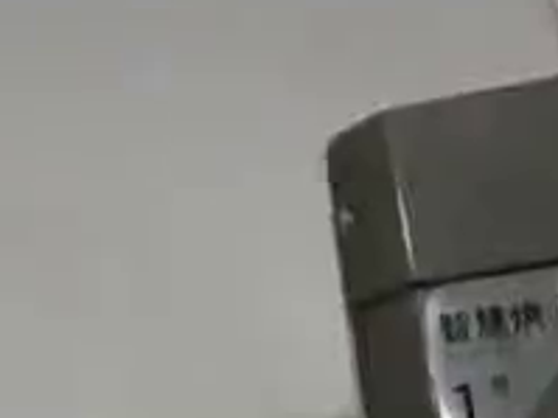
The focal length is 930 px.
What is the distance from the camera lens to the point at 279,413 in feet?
4.531

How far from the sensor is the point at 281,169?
1.587 metres

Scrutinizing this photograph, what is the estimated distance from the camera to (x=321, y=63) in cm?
168.4

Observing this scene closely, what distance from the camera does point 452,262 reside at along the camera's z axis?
60.5 centimetres

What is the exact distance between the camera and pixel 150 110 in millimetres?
1673

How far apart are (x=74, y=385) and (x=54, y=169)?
0.404m

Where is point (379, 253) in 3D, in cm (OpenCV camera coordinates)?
(6.7, 3.1, 62.5)

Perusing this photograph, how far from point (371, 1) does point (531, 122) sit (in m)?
1.145

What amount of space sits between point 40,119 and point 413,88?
66.5cm

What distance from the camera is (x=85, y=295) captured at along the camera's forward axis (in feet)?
4.958

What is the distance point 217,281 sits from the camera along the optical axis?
1498mm

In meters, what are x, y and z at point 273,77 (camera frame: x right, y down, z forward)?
(-0.011, -0.229, 1.678)

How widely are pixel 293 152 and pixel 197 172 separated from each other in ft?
0.545

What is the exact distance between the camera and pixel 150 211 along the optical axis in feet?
5.165

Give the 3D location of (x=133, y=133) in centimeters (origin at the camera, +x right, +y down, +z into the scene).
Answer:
(-25.8, -13.0, 165.4)

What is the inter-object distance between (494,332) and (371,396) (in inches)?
3.54

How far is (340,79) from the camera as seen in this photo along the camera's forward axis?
1.661 metres
